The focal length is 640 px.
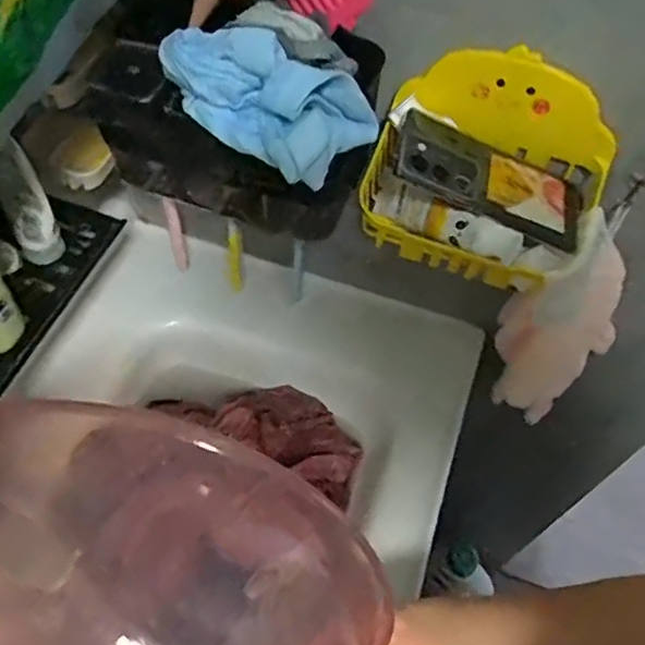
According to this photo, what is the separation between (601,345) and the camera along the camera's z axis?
71.1 centimetres

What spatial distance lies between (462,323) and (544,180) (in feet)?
0.814

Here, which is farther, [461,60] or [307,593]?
[307,593]

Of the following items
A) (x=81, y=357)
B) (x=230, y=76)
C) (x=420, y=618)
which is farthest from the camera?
(x=81, y=357)

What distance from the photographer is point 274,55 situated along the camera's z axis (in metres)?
0.424

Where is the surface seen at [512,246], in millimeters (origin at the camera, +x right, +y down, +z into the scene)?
(150, -60, 508)

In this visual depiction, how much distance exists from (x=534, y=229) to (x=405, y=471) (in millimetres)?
286

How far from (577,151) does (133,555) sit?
0.535m

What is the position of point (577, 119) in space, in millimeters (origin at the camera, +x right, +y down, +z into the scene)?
(206, -164, 520)

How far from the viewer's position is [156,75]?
504 millimetres

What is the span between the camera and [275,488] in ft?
2.153

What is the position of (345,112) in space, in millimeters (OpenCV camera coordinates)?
(17, -149, 459)

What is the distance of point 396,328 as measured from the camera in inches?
30.23

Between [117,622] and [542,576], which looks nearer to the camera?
[117,622]

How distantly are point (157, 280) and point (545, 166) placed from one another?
18.41 inches

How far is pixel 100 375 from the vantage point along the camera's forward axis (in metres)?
0.747

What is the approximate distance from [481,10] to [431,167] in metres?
0.166

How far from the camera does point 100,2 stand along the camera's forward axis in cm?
42.8

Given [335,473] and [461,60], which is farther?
[335,473]

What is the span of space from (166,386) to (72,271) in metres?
0.199

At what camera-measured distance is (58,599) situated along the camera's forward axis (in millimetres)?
542

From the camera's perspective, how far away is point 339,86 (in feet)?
1.461

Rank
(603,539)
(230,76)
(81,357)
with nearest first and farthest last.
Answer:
(230,76) < (81,357) < (603,539)
